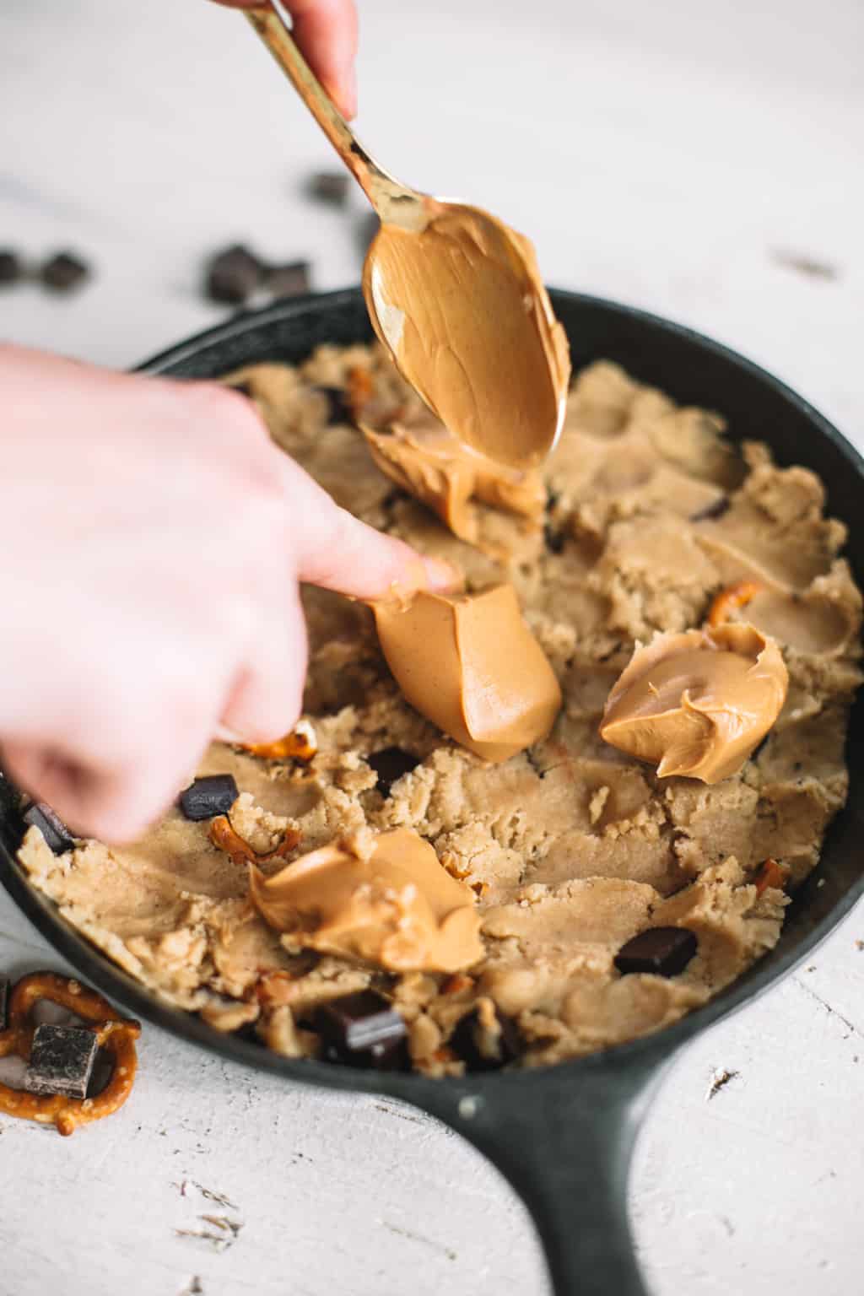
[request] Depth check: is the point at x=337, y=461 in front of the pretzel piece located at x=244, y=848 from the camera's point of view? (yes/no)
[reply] No.
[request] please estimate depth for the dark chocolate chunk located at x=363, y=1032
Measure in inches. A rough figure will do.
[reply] Approx. 17 in.
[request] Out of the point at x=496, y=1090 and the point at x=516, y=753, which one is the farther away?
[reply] The point at x=516, y=753.
